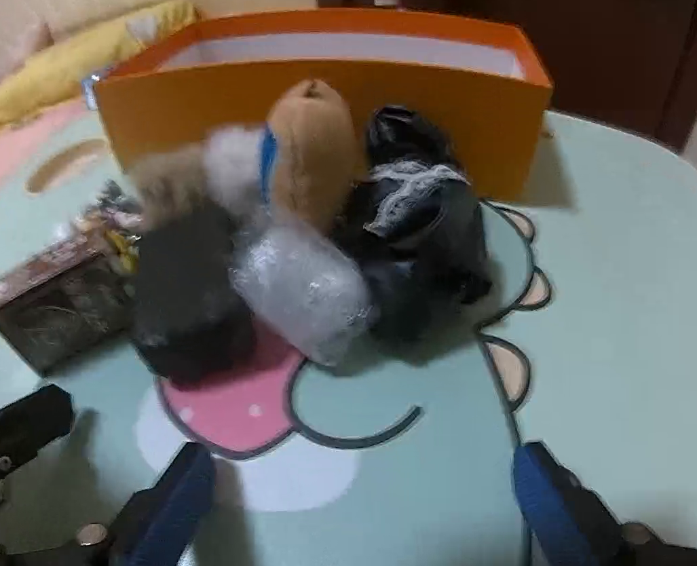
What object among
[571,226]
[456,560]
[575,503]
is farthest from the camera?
[571,226]

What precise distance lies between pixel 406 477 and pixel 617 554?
68 millimetres

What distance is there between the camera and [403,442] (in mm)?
120

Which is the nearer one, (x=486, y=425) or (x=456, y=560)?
(x=456, y=560)

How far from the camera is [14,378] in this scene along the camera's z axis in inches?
5.44

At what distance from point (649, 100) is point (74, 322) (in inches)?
37.25

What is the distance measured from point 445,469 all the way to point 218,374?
82 mm

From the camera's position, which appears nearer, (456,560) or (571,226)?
(456,560)

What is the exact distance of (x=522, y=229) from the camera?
186 mm

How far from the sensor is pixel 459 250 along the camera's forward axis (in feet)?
0.414

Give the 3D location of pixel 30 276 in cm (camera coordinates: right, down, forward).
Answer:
(-11.5, -0.6, 11.9)

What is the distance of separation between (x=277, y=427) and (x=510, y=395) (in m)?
0.078

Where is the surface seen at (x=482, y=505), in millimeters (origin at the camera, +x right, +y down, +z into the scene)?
(39, 64, 105)

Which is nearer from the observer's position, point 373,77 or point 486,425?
point 486,425

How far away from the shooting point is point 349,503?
0.108 metres

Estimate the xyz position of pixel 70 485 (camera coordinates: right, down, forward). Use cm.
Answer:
(-9.8, 6.6, 10.8)

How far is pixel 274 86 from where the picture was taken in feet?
0.584

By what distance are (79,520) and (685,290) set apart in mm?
277

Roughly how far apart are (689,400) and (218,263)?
18.7 cm

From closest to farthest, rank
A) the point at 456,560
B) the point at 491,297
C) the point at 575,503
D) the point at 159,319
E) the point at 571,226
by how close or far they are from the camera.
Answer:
the point at 575,503 → the point at 456,560 → the point at 159,319 → the point at 491,297 → the point at 571,226

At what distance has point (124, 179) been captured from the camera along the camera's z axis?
9.37 inches

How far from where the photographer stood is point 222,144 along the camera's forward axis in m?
0.163

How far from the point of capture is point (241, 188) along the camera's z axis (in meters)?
0.156
